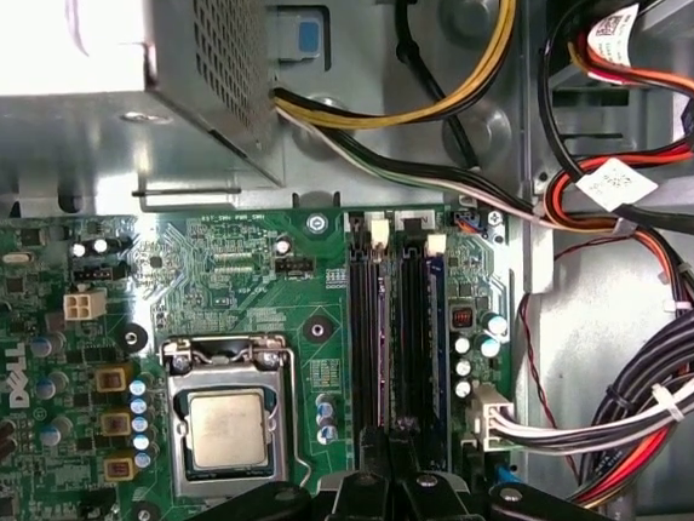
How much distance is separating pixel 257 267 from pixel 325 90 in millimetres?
79

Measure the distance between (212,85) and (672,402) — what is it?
0.519 feet

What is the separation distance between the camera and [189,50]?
0.218ft

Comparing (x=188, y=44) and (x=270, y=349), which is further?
(x=270, y=349)

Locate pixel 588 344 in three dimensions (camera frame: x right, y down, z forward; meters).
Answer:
(0.110, 0.039, 0.217)

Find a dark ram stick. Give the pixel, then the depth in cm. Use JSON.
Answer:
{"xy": [391, 326], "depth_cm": 19.1}

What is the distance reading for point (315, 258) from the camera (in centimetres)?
19.4

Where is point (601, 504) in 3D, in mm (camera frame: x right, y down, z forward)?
(83, 80, 154)

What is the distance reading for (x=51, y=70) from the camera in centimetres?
5.1

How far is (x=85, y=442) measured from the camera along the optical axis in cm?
19.6

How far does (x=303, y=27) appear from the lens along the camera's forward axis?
0.20 m

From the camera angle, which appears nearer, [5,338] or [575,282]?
[5,338]

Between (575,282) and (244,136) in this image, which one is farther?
(575,282)

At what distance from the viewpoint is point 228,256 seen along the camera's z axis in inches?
7.62

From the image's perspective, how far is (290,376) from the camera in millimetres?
196

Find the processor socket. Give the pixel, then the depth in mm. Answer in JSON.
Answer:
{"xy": [228, 428], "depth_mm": 192}

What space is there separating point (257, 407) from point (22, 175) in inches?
4.55

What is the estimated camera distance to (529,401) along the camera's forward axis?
0.698ft

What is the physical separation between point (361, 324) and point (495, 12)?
0.465 feet
